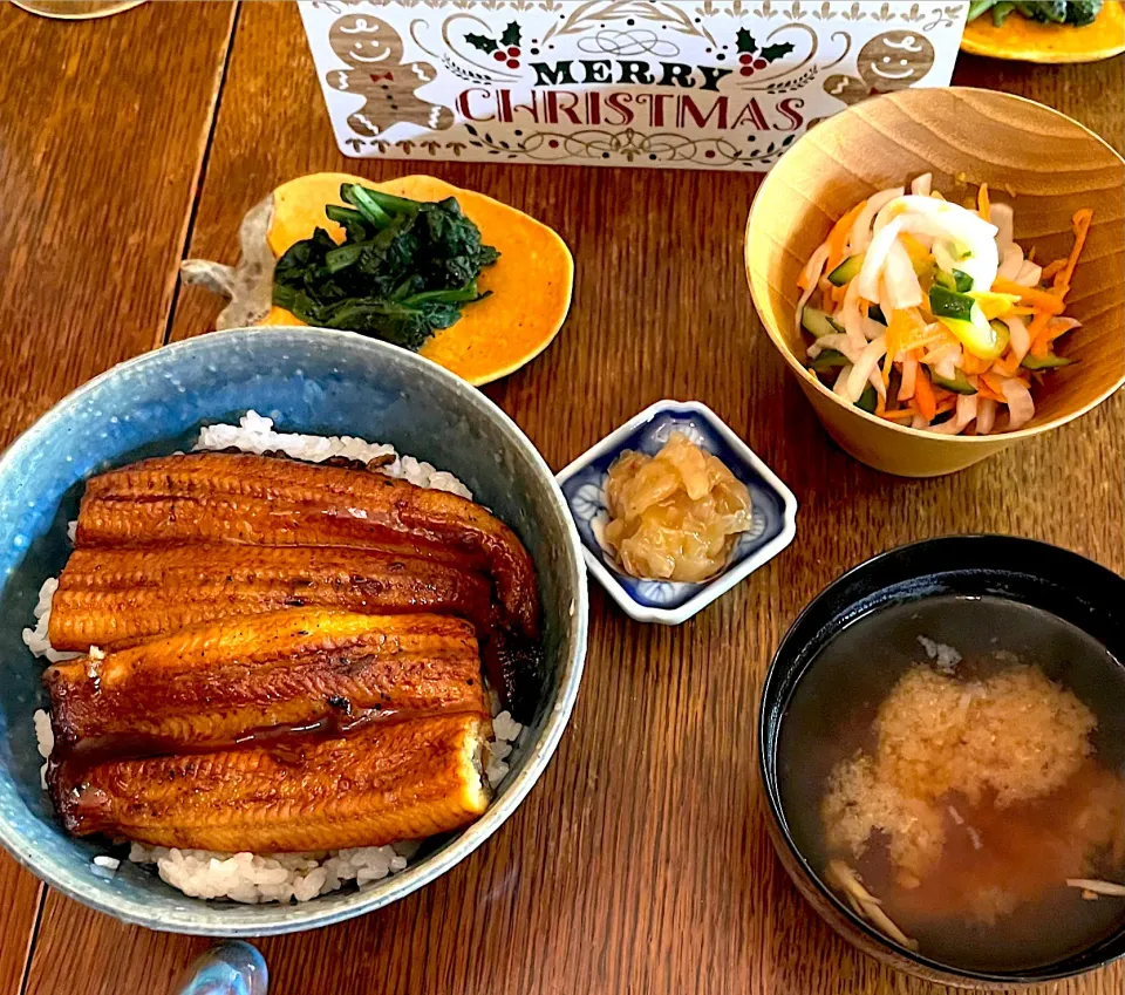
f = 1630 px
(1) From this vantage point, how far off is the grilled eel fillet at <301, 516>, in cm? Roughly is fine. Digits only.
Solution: 47
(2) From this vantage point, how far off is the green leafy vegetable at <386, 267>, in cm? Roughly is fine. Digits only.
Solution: 54
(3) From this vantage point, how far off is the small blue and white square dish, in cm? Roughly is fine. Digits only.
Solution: 51
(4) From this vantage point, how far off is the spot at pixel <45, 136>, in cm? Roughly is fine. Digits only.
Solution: 60
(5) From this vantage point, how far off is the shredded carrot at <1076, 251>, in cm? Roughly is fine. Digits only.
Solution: 50
